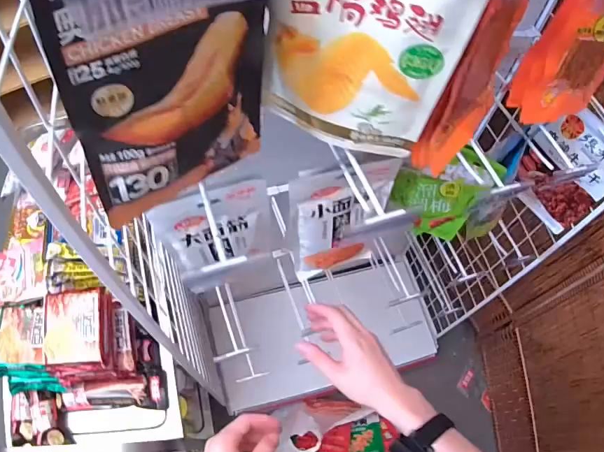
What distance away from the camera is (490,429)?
1.369 meters

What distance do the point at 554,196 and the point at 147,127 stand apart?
685 mm

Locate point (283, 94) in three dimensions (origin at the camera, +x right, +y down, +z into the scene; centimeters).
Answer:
(-1.7, -12.3, 38.8)

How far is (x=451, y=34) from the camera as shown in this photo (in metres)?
0.275

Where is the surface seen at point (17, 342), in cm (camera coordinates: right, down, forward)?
(-52.7, 20.1, 64.4)

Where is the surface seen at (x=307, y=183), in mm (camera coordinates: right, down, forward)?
(5, -44, 445)

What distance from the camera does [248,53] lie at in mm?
308

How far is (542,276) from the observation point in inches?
42.79

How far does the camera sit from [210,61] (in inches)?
10.75

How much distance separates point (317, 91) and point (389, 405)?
0.326 metres

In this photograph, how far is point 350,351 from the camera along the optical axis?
0.449 meters

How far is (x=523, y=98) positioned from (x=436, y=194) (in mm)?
183

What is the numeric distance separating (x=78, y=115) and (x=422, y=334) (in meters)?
1.325

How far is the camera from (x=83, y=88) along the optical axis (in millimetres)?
233

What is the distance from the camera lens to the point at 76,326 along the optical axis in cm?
63.7

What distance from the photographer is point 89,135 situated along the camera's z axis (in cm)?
27.3
